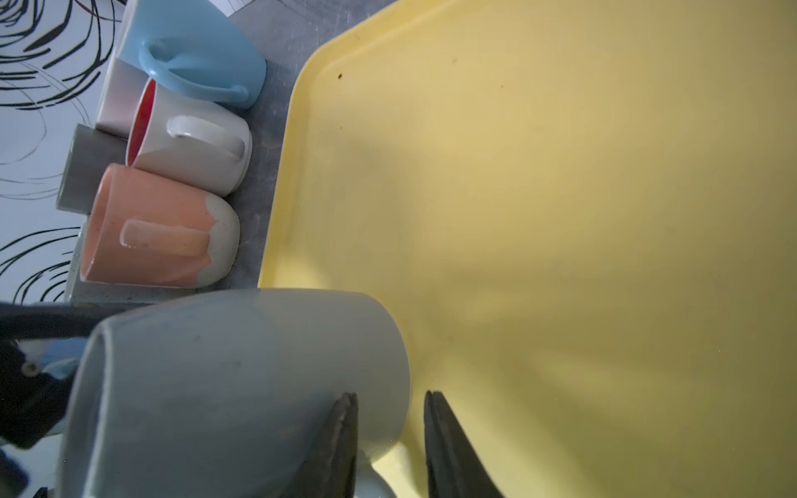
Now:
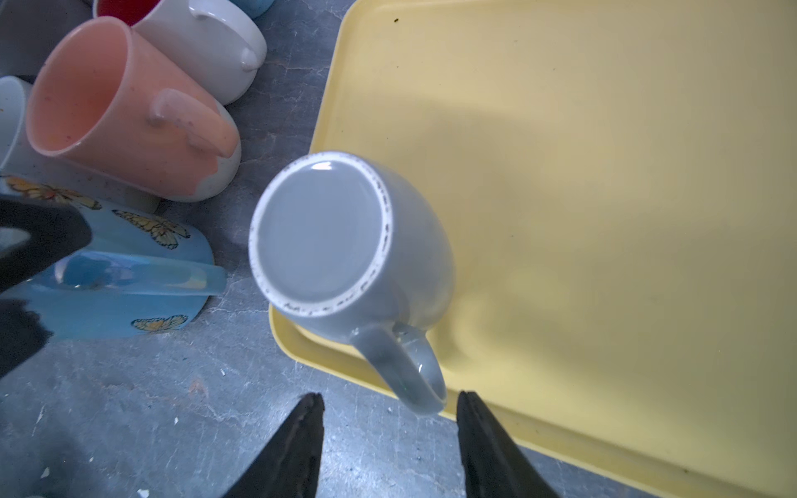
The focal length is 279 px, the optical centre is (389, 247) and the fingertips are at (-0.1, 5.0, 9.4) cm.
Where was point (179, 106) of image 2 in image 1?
[133, 234]
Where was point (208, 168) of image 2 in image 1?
[201, 262]
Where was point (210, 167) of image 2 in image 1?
[202, 260]
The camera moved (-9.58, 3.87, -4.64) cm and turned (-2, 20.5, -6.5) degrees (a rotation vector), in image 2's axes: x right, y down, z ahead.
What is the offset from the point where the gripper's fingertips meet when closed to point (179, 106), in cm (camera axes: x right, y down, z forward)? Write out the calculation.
Same point in image 1: (133, 234)
Lens distortion: small
Without the rotation = (133, 234) rotated by (2, -20.5, 6.5) degrees = (-155, 158)
Parallax in x = -155 - 179 = -334 px
Pixels from centre = -155 - 389 = -544 px
Depth = (focal length * move right - pixels from centre * move ahead) / parallax = (279 * (-9.58) - (-544) * (-4.64)) / (-334) = (-2672.82 - 2524.16) / (-334) = -5196.98 / (-334) = 15.6 cm
Right of the camera ≈ -11.8 cm
Down from the camera ≈ -7.4 cm
From the fingertips = (right, down, depth) - fingertips = (-11.8, -7.4, 15.6) - (-0.1, 5.0, 9.4) = (-11.7, -12.4, 6.2) cm
Between the fingers? no
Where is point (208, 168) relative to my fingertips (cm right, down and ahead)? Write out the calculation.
Same point in image 1: (201, 262)
Lens distortion: small
Without the rotation = (201, 262) rotated by (2, -20.5, 6.5) degrees = (-2, 219)
Parallax in x = -2 - 208 = -210 px
Pixels from centre = -2 - 389 = -391 px
Depth = (focal length * move right - pixels from centre * move ahead) / parallax = (279 * (-9.58) - (-391) * (-4.64)) / (-210) = (-2672.82 - 1814.24) / (-210) = -4487.06 / (-210) = 21.4 cm
Right of the camera ≈ -13.9 cm
Down from the camera ≈ -5.7 cm
From the fingertips = (right, down, depth) - fingertips = (-13.9, -5.7, 21.4) - (-0.1, 5.0, 9.4) = (-13.8, -10.7, 12.0) cm
Between the fingers? no
